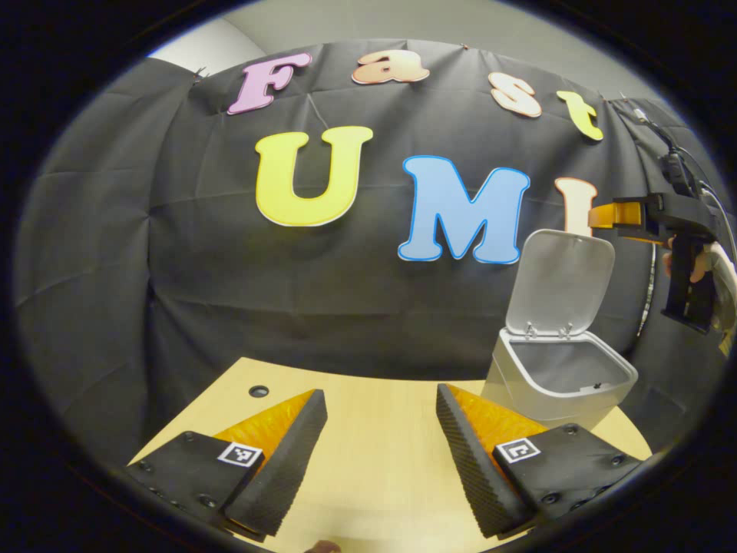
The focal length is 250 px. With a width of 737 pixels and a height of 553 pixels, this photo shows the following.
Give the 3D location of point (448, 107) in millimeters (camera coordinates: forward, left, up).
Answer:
(593, -256, 637)

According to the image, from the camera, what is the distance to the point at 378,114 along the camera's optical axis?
0.604m

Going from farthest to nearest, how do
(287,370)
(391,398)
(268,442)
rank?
(287,370) → (391,398) → (268,442)

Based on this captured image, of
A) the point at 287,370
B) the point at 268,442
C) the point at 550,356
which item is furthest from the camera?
the point at 287,370

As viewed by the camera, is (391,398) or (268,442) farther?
(391,398)

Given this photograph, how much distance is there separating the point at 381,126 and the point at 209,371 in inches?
45.92

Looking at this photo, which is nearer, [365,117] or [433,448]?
[433,448]

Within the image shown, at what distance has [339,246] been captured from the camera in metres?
0.675

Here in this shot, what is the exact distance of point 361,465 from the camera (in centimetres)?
34.6

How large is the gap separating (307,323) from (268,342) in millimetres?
170

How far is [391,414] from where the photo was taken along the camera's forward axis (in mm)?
510

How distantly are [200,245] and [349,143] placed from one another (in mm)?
593

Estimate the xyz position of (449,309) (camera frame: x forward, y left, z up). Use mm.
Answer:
(697, -241, -112)

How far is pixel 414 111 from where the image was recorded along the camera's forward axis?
600 millimetres

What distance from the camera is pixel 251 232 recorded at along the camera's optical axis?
0.664m

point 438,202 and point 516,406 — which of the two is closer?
point 516,406

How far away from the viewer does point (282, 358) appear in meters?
0.748

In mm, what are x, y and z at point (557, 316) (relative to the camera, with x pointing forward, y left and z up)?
(354, -353, -83)

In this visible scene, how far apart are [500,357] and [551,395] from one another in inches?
6.06

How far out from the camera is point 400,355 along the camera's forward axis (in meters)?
0.724

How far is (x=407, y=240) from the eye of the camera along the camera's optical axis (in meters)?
0.667

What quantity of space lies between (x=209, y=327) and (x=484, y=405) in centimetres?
89.8

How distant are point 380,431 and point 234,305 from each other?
60.3 cm
